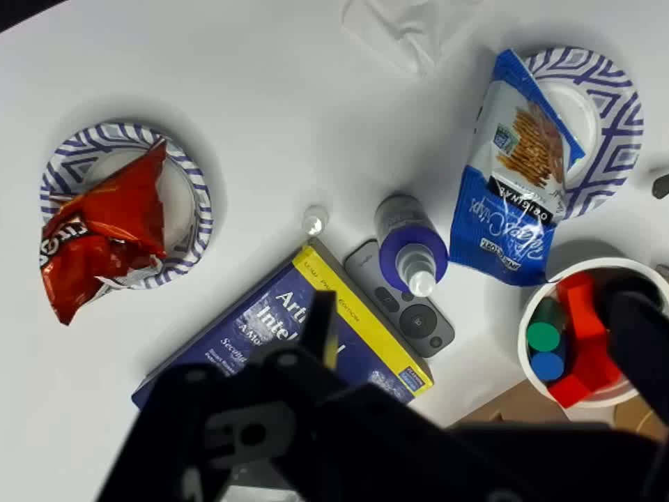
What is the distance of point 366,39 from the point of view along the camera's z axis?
447 mm

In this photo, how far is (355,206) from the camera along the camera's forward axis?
1.630 ft

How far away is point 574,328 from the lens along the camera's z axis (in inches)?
19.03

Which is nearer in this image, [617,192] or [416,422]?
[416,422]

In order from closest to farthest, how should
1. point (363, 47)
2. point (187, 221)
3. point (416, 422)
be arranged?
point (416, 422) → point (363, 47) → point (187, 221)

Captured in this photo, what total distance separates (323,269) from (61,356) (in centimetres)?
30.1

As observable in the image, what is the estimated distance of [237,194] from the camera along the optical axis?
498 mm

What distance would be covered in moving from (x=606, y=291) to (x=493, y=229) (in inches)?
5.94

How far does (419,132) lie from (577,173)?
15.8 centimetres

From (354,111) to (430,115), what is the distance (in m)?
0.070

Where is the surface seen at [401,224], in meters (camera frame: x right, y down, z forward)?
(0.051, -0.020, 0.384)

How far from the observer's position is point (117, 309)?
54.0 cm

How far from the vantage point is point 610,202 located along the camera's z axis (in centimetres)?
48.6

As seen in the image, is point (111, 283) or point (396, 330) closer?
point (111, 283)

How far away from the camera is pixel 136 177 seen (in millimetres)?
446

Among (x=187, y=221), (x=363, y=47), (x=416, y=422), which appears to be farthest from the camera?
(x=187, y=221)

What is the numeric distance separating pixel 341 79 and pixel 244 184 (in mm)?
134

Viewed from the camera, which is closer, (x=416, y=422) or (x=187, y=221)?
(x=416, y=422)

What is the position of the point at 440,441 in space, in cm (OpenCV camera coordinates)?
(1.7, 3.1, 8.1)

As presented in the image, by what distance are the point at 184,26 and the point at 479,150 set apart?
0.277m

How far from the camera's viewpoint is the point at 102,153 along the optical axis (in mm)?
481

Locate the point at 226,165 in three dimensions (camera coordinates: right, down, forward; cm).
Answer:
(-10.1, -8.0, 49.1)

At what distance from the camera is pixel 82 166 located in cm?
48.0
